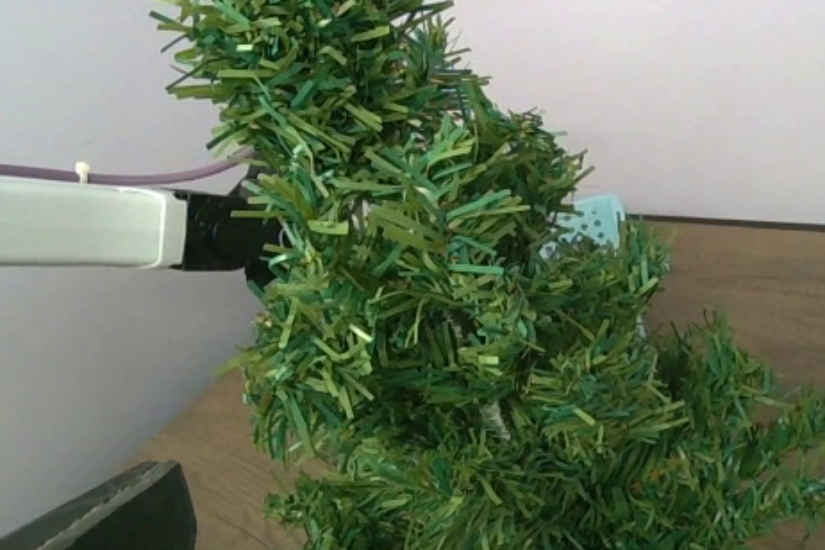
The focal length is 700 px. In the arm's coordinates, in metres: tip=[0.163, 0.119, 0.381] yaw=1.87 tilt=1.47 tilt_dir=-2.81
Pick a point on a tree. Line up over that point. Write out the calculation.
Tree: at (541, 465)
Spot straight below the gripper: below the picture
Gap right in the picture: about -0.022 m
Gap up in the picture: about 0.100 m
Picture right, in the arm's axes = (cos(yaw), sin(yaw)) = (cos(1.87), sin(1.87)) = (-0.295, 0.956)
Picture up, in the arm's axes = (-sin(yaw), cos(yaw)) = (-0.956, -0.295)
Move = gap right * picture right + gap up * picture up = -0.022 * (-0.295, 0.956) + 0.100 * (-0.956, -0.295) = (-0.089, -0.051) m
New position = tip + move = (0.163, 0.119) + (-0.089, -0.051) = (0.074, 0.068) m
Distance to move = sqrt((-0.089)^2 + (-0.051)^2) = 0.103 m
Lined up already (within 0.02 m)? 0.103 >= 0.02, so no
